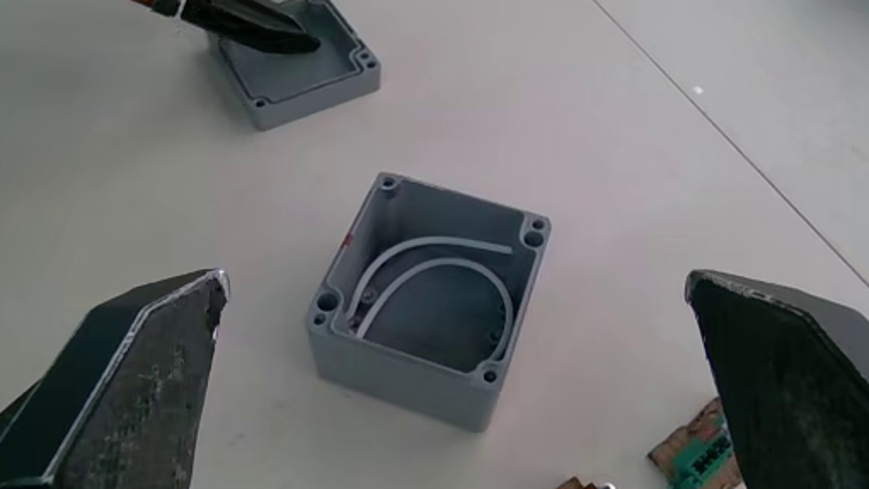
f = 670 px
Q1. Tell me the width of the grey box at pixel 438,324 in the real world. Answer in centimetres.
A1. 7.0 centimetres

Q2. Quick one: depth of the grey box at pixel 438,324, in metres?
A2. 0.269 metres

